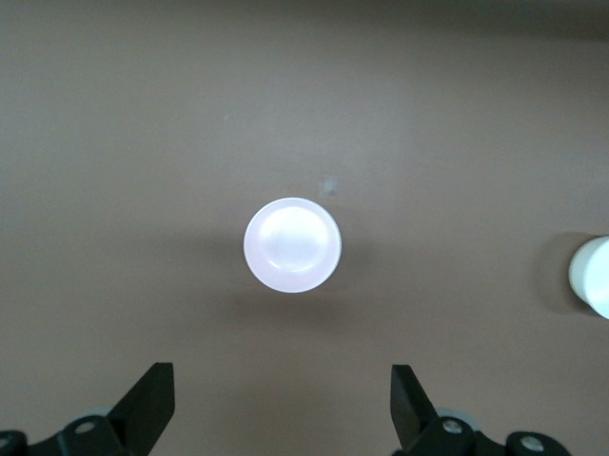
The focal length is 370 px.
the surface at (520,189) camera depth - 49.8 cm
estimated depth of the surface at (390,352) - 52.3 cm
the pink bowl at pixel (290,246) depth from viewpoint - 50.2 cm
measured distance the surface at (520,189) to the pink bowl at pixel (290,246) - 32.1 cm
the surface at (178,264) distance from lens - 50.3 cm
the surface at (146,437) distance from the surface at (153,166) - 42.2 cm
